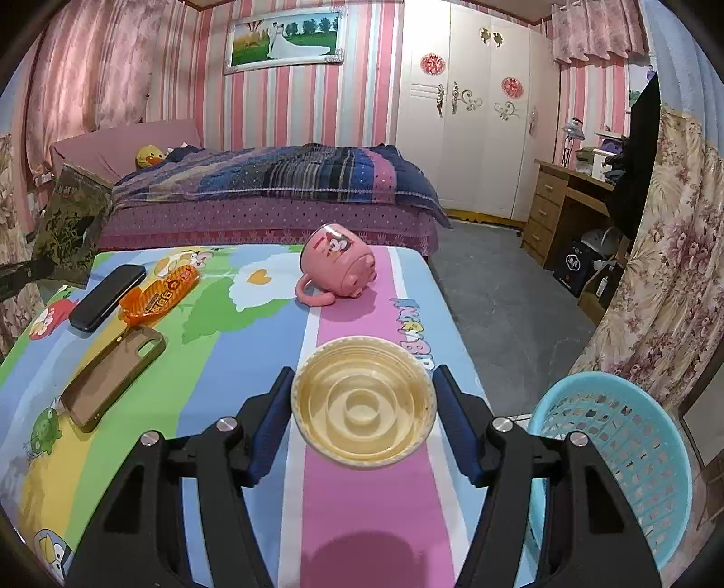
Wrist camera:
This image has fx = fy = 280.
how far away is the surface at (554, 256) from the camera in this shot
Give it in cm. Approx. 161.6cm
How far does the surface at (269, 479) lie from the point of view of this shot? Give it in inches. Approx. 6.1in
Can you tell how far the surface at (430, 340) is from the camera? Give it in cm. Approx. 28.4cm
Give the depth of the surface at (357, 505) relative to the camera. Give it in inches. Approx. 5.7in
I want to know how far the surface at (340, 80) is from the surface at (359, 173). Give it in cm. Approx. 213.5cm
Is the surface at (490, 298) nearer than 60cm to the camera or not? Nope
